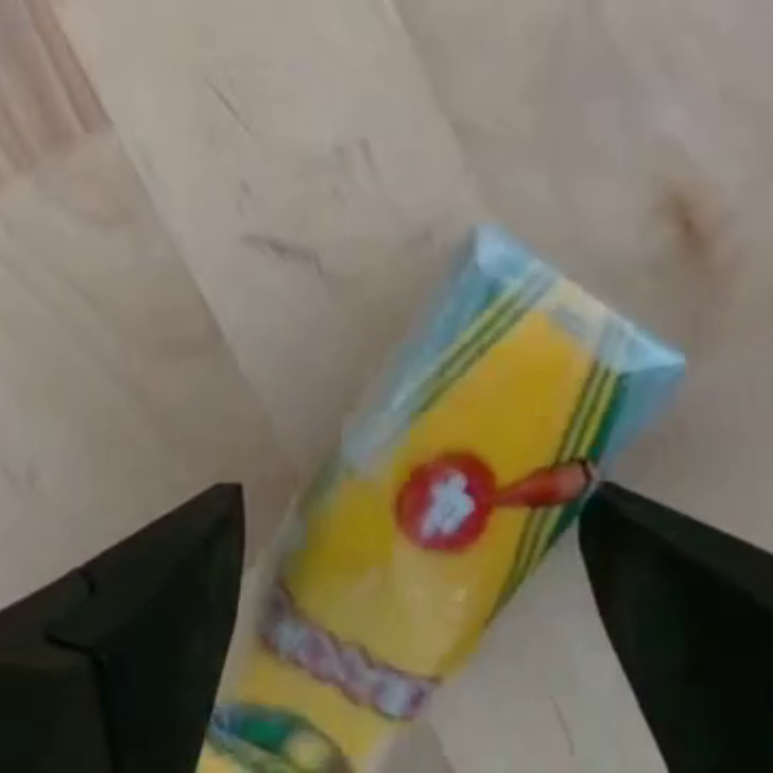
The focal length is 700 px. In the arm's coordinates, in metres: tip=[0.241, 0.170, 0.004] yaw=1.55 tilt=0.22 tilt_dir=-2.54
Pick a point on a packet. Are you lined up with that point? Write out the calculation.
Packet: pixel (460, 516)
Spot straight below the gripper: (415, 508)
Gap right in the picture ~ 0.006 m
Gap up in the picture ~ 0.005 m
Picture right, in the arm's axes = (cos(yaw), sin(yaw)) = (cos(1.55), sin(1.55)) = (0.021, 1.000)
Picture up, in the arm's axes = (-sin(yaw), cos(yaw)) = (-1.000, 0.021)
Move = gap right * picture right + gap up * picture up = 0.006 * (0.021, 1.000) + 0.005 * (-1.000, 0.021) = (-0.005, 0.006) m
Target = tip + move = (0.241, 0.170) + (-0.005, 0.006) = (0.236, 0.176) m
Distance to move = sqrt((-0.005)**2 + 0.006**2) = 0.008 m
Lined up (within 0.02 m)? 0.008 < 0.02, so yes
